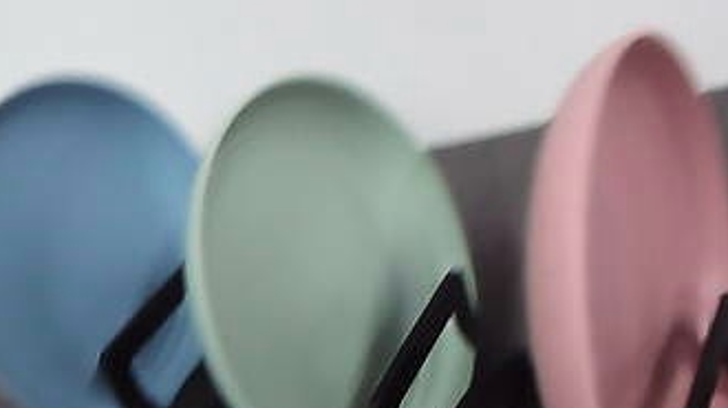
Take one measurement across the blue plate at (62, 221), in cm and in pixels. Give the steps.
True size ≈ 18.0 cm
Opposite edges: (11, 398), (105, 85)
Size in the image = √((105 - 11)² + (398 - 85)²) = 327 px
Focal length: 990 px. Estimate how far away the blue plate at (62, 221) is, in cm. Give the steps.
Distance = focal length × true size / size in the image = 990 × 18.0 / 327 = 54.5 cm
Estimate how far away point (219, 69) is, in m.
0.749
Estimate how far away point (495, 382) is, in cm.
49.4
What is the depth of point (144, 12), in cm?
73.6
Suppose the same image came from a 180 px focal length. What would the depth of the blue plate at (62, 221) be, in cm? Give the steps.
Distance = focal length × true size / size in the image = 180 × 18.0 / 327 = 9.9 cm
